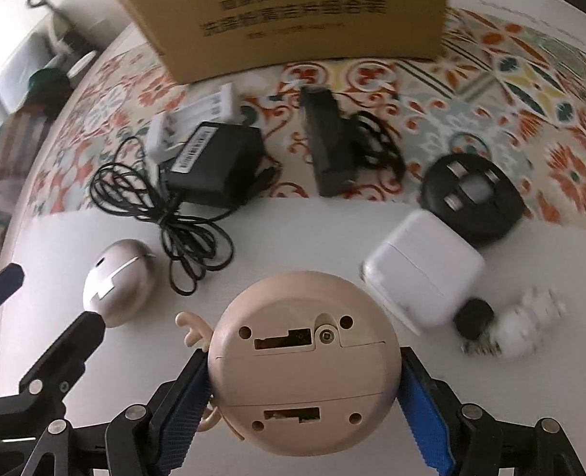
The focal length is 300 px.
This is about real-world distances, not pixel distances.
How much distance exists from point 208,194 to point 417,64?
194mm

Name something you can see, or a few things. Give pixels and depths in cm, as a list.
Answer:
- black round reel (472, 198): 12.4 cm
- round pink toy (304, 378): 8.9 cm
- white plug cube (424, 267): 11.5 cm

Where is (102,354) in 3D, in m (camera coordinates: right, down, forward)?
(-0.137, 0.078, 0.167)

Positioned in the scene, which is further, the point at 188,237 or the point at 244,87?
the point at 244,87

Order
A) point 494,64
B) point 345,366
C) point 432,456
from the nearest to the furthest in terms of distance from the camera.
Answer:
point 432,456, point 345,366, point 494,64

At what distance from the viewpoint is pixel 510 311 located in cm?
10.6

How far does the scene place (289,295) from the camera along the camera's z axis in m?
0.093

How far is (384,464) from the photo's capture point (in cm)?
11.1

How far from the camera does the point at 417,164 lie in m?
0.166

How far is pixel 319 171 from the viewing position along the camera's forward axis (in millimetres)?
149

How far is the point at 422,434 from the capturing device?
0.070m

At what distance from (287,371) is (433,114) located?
0.610 feet

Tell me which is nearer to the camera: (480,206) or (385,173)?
(480,206)

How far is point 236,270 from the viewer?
16.6cm

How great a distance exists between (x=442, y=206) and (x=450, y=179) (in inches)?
0.60

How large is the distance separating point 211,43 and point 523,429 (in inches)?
11.13

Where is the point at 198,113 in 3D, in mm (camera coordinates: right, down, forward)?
(-74, -100, 212)

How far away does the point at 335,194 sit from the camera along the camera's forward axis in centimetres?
16.6
